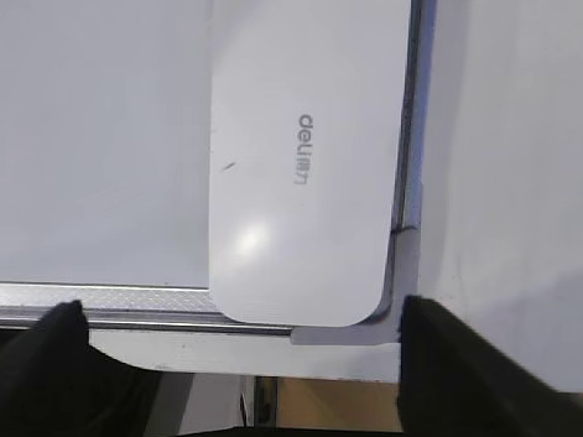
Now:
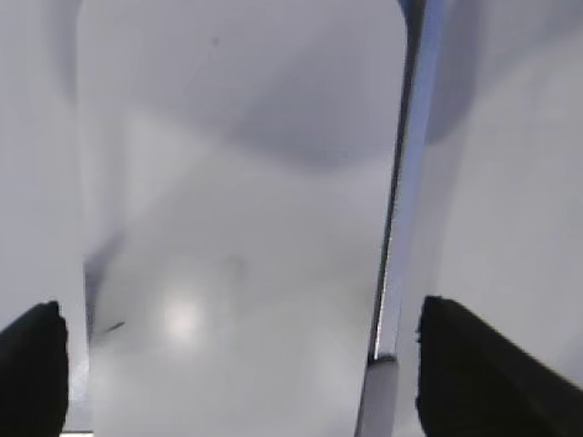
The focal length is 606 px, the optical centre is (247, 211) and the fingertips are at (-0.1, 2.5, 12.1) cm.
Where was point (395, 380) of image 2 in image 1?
[418, 243]
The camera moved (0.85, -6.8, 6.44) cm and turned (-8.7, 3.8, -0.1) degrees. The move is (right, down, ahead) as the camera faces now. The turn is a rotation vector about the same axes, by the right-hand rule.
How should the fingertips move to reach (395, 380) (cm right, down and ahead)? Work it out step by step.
In image 1: (418, 243)
Lens distortion: small
With the camera's turn undone = (418, 243) rotated by (8.7, -3.8, 0.1) degrees = (376, 151)
Shift in y = 151 - 380 = -229 px
Pixels from centre = 151 - 211 = -60 px
Depth = (focal length * move down - pixels from centre * move ahead) / shift = (606 * (-6.8) - (-60) * 6.44) / (-229) = (-4120.8 - (-386.4)) / (-229) = -3734.4 / (-229) = 16.3 cm
Right of the camera = (x - centre x) * depth / focal length = (395 - 247) * 16.3 / 606 = 4.0 cm
Down from the camera = (y - centre y) * depth / focal length = (380 - 211) * 16.3 / 606 = 4.5 cm
From the fingertips = (right, down, depth) - fingertips = (4.0, 4.5, 16.3) - (-0.1, 2.5, 12.1) = (4.1, 2.0, 4.2) cm
Would the fingertips close on that exact spot? no
